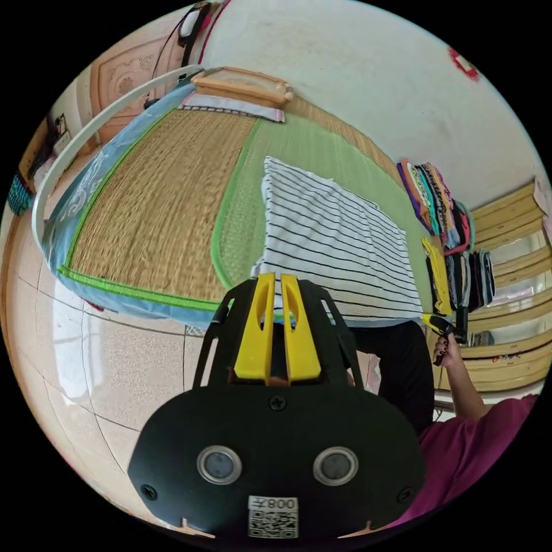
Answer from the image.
How distant is the point at column 254, row 263 from the point at column 188, row 216?
A) 362 millimeters
B) 119 millimeters
C) 632 millimeters
D) 207 millimeters

D)

Give the depth of the point at column 406, row 199 relative to the camera.
A) 984 millimeters
B) 539 millimeters

A)

At what distance from the camera does the point at column 298, row 235 appear?
A) 422 millimeters
B) 778 millimeters

A)

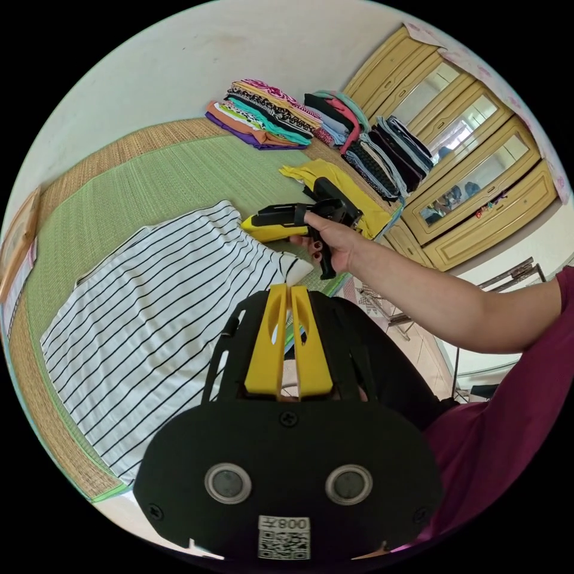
How distant is the point at column 264, row 176 from the point at column 150, row 238?
A) 2134 millimeters
B) 1119 millimeters
C) 307 millimeters
D) 586 millimeters

D)

Give the depth of the point at column 150, row 238 relative to the camera.
A) 616 millimeters
B) 1003 millimeters
C) 1633 millimeters
D) 379 millimeters

D)

At what distance from the camera does the point at column 225, row 296 appear?
A) 884 millimeters
B) 403 millimeters
C) 1940 millimeters

B)

